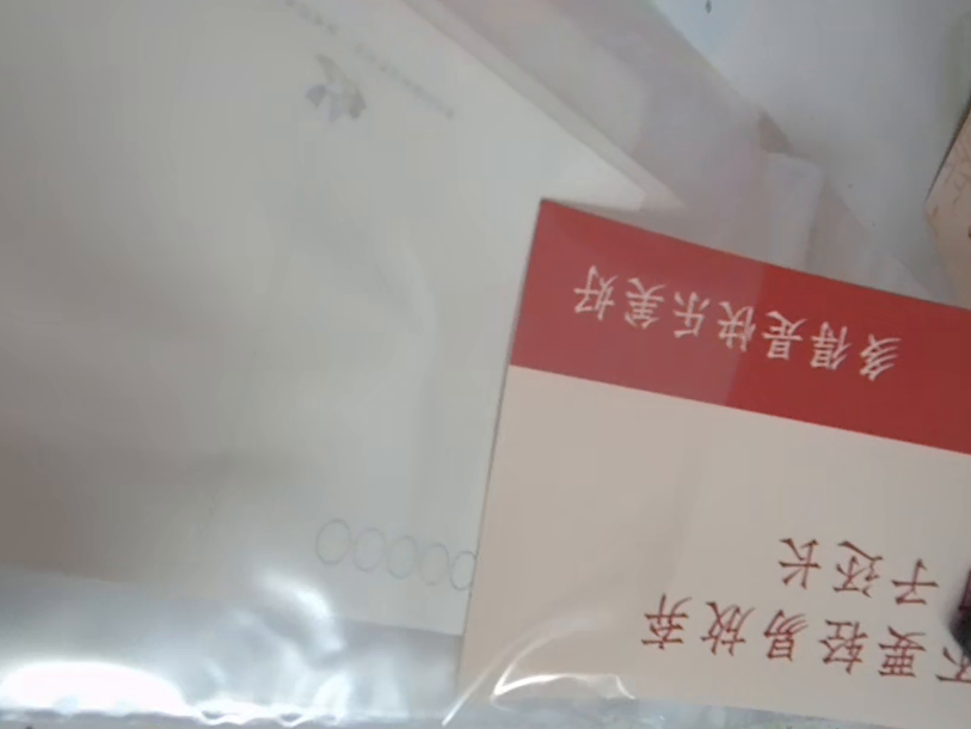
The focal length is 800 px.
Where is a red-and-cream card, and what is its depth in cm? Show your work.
Position in the image: (776, 446)
Edges: (733, 706), (814, 276)
Apparent size = √((814 − 733)² + (706 − 276)²) = 438 px
Physical size ≈ 9.5 cm
Distance from the camera = focal length × physical size ÷ apparent size = 800 × 9.5 ÷ 438 = 17.4 cm
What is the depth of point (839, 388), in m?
0.183
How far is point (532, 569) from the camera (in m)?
0.166
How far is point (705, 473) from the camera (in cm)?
18.0
